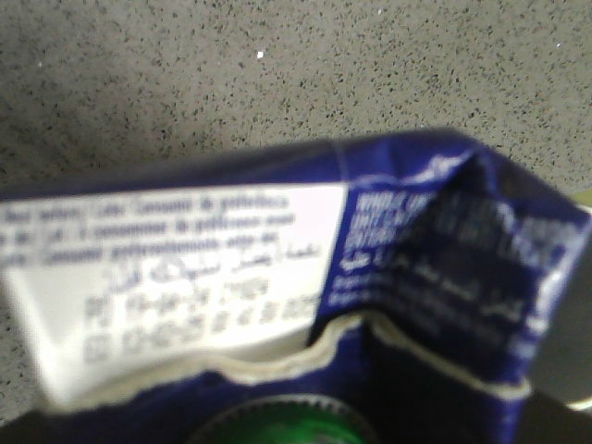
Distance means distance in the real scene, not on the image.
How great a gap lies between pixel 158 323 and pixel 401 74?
26.5 centimetres

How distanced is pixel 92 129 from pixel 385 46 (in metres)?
0.182

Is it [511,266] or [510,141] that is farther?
[510,141]

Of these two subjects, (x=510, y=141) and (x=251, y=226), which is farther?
(x=510, y=141)

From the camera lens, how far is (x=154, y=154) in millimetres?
252

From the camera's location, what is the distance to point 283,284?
0.067 m

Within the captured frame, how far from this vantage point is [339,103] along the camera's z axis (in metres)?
0.281

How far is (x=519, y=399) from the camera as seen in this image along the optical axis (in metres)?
0.064

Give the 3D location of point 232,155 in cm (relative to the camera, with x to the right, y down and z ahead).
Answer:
(-0.9, -0.6, 6.3)

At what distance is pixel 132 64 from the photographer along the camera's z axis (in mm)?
253

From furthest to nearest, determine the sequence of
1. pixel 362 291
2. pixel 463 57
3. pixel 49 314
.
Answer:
pixel 463 57 → pixel 362 291 → pixel 49 314

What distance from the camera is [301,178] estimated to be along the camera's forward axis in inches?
2.40

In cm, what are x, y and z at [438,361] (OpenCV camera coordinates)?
(2.2, 2.4, 7.0)

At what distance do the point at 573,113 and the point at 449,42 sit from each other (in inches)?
3.93

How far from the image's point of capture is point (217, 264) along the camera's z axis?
0.199 ft

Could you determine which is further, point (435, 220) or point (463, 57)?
point (463, 57)

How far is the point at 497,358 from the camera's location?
6.4cm

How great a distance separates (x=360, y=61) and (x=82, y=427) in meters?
0.264

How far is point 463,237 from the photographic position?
0.068 metres

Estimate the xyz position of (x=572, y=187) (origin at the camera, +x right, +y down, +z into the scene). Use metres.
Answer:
(0.185, -0.010, 0.307)

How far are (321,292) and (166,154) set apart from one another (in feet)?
0.660

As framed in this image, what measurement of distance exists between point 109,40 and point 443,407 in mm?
251

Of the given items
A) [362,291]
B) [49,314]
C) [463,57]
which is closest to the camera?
[49,314]
